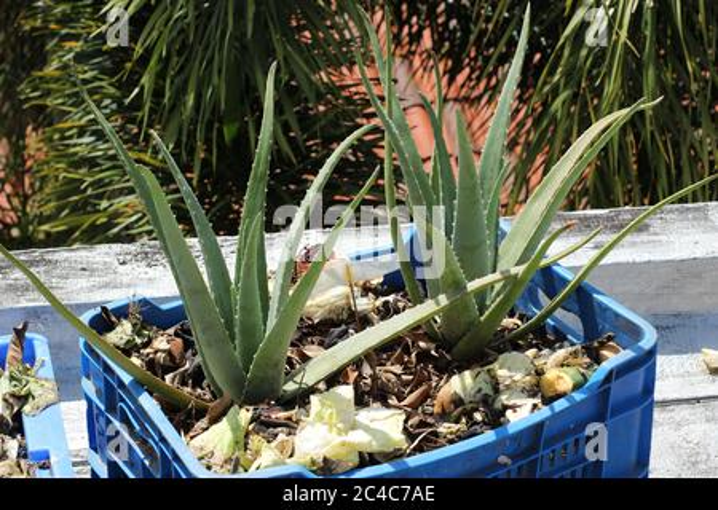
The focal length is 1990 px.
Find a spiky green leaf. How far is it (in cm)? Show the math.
Position in the image: (291, 316)
Edges: (248, 402), (378, 168)
Span in pixels = sqrt((378 - 248)^2 + (402 - 168)^2) = 268 px
Physical span ≈ 26.5 cm
Depth = focal length * physical span / span in pixels = 1990 * 26.5 / 268 = 196.8 cm
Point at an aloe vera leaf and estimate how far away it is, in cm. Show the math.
Position in the image: (399, 327)
Edges: (284, 384), (594, 235)
Span in pixels = sqrt((594 - 284)^2 + (384 - 235)^2) = 344 px
Physical span ≈ 34.4 cm
Depth = focal length * physical span / span in pixels = 1990 * 34.4 / 344 = 199.0 cm
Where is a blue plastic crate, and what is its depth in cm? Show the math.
Position in the image: (477, 456)
Edges: (90, 423), (650, 399)
Span in pixels = sqrt((650 - 90)^2 + (423 - 399)^2) = 561 px
Physical span ≈ 55.1 cm
Depth = focal length * physical span / span in pixels = 1990 * 55.1 / 561 = 195.5 cm
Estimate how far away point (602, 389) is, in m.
1.925
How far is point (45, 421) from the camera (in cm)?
206.1
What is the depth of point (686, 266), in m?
2.599
